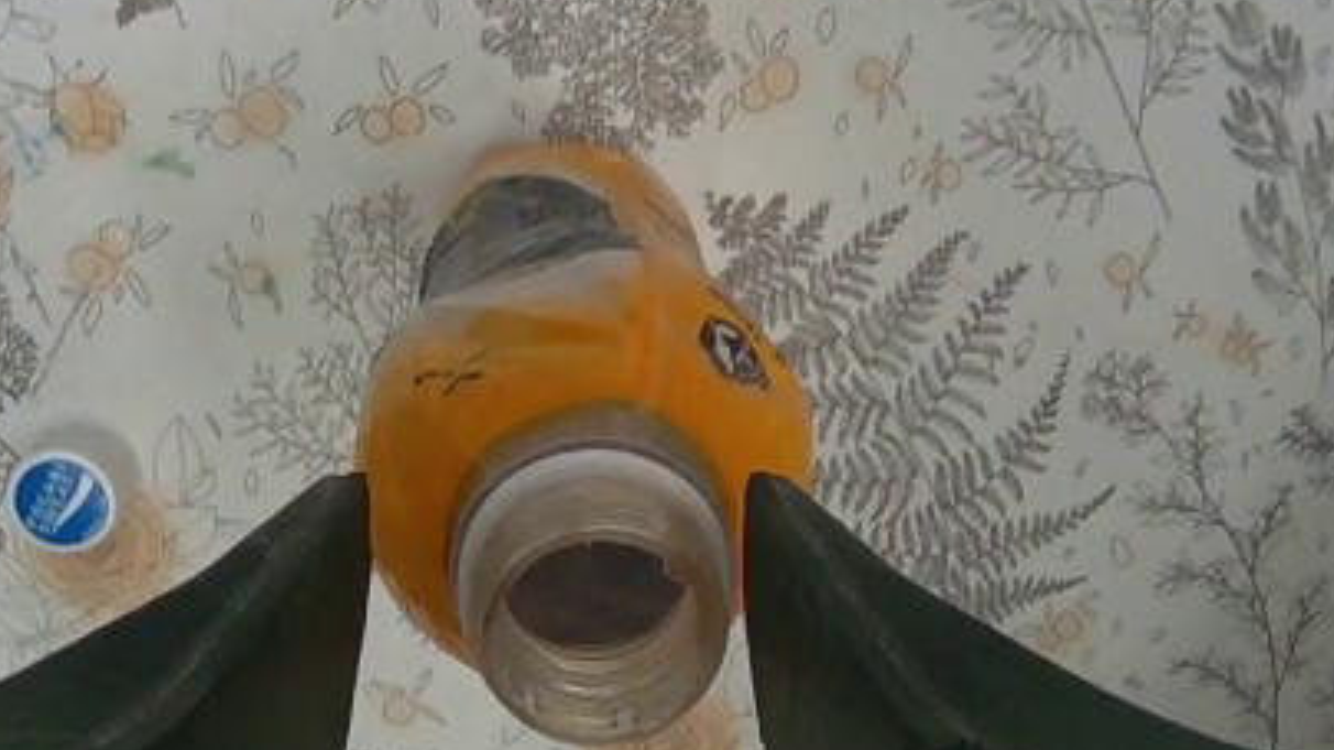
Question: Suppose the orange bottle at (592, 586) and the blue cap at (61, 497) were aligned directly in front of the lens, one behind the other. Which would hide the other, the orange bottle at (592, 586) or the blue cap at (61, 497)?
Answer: the orange bottle

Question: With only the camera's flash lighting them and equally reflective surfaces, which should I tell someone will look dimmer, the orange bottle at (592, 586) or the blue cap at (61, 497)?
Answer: the blue cap

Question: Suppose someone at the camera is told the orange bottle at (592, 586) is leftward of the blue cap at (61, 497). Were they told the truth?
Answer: no

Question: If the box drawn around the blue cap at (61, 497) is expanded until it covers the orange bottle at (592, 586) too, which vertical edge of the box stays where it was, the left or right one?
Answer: left

